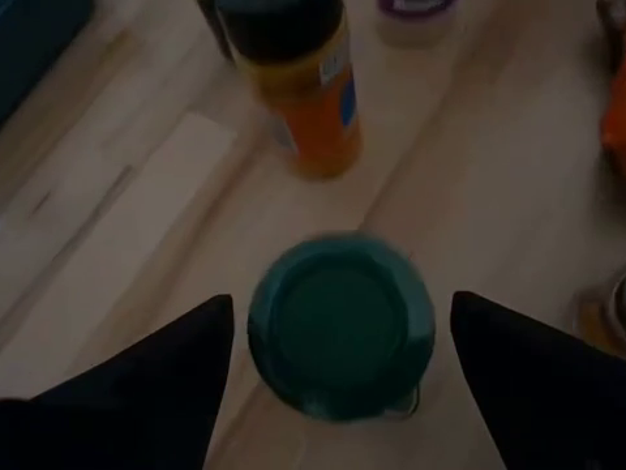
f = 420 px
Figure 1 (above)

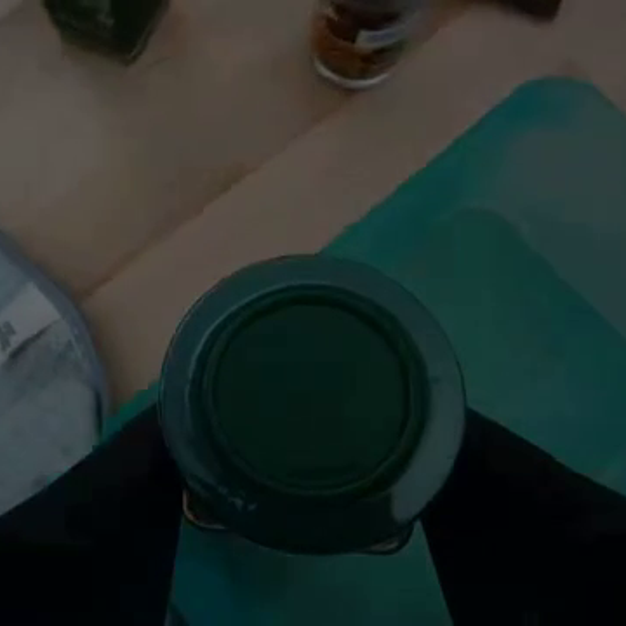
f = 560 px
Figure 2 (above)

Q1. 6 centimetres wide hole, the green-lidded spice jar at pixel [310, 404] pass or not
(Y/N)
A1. Y

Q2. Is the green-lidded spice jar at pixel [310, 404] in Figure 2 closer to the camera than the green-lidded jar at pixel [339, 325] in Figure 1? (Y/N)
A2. Y

